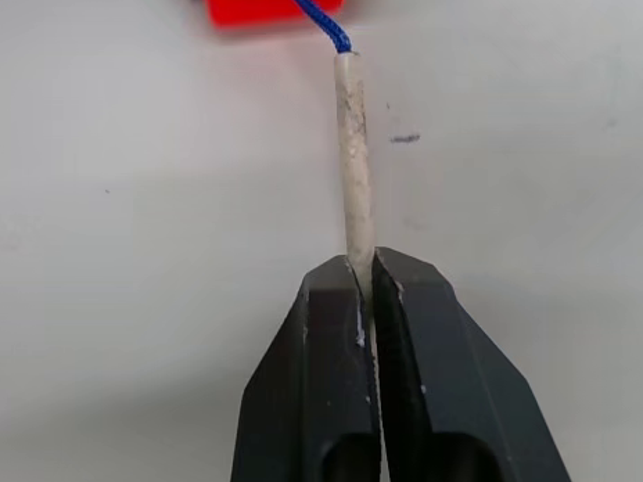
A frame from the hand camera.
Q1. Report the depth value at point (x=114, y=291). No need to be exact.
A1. 10 centimetres

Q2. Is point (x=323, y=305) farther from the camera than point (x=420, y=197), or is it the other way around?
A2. Point (x=420, y=197)

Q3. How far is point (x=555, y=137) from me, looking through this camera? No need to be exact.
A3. 11 centimetres

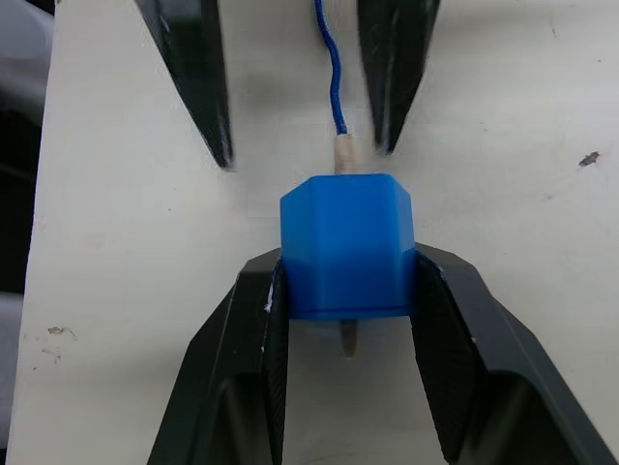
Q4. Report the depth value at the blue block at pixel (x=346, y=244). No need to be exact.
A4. 8 centimetres

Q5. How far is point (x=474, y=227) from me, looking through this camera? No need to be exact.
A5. 10 centimetres

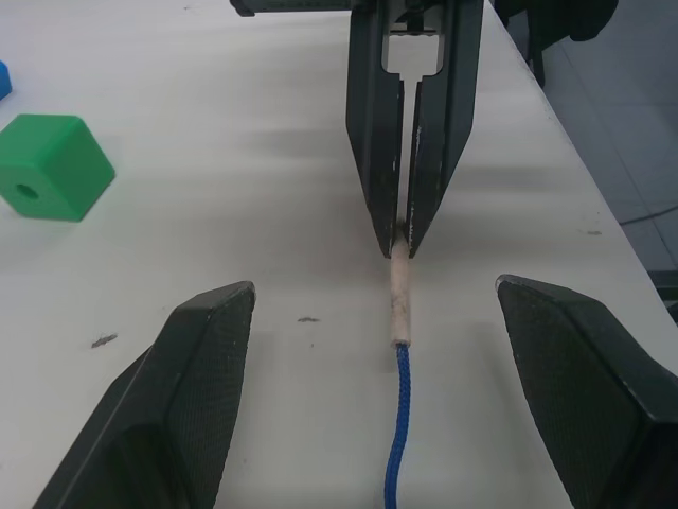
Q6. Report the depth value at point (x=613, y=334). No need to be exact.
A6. 7 centimetres

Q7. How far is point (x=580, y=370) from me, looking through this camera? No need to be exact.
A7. 7 centimetres

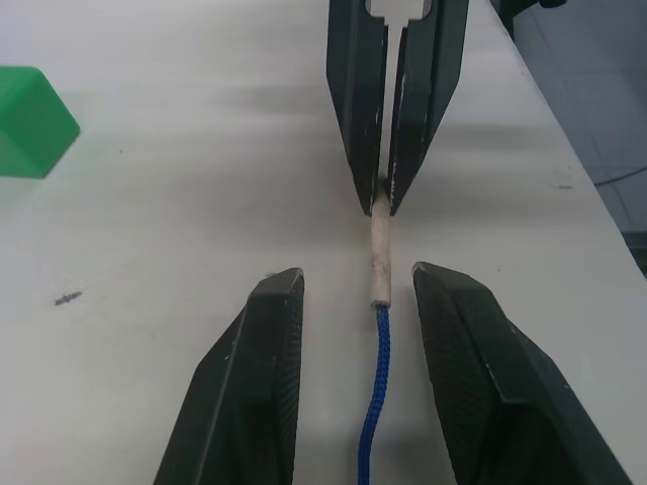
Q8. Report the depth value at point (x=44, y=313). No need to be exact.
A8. 12 centimetres

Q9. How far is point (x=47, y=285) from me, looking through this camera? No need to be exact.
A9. 12 centimetres

